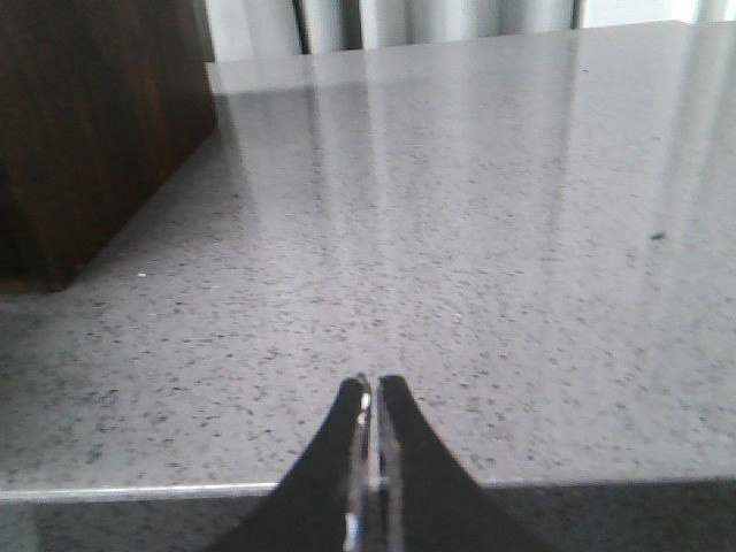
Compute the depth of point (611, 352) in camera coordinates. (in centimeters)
21.1 centimeters, roughly.

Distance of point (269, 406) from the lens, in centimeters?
20.2 centimeters, roughly.

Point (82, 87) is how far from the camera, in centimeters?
Maybe 29.7 centimeters.

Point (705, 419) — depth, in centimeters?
It's about 18.1 centimeters away.

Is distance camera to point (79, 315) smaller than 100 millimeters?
no

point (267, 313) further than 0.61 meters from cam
no

